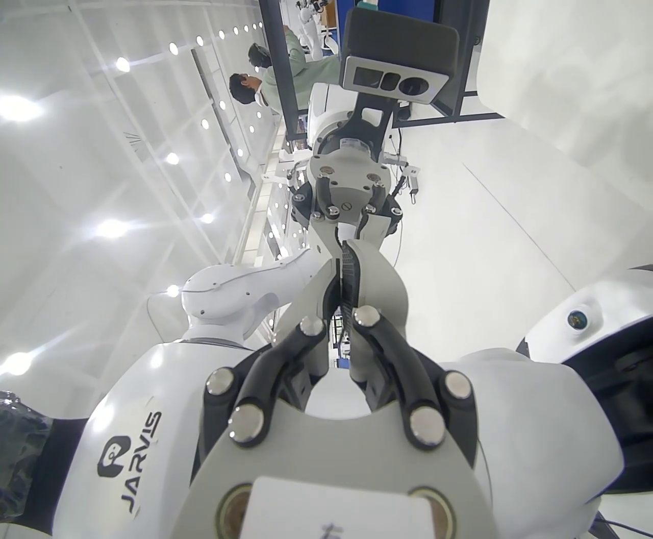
Between the spot at column 153, row 217 and the spot at column 489, row 282, which is nearer the lens?
the spot at column 489, row 282
Between the spot at column 209, row 240 and the spot at column 173, row 196, which is nearer the lens?
the spot at column 173, row 196
Between the spot at column 218, row 190 and the spot at column 509, row 325, which is nearer the lens?
the spot at column 509, row 325
From this vantage point, how far off is the spot at column 155, row 10? Roughly is fine.
approximately 3.5 meters
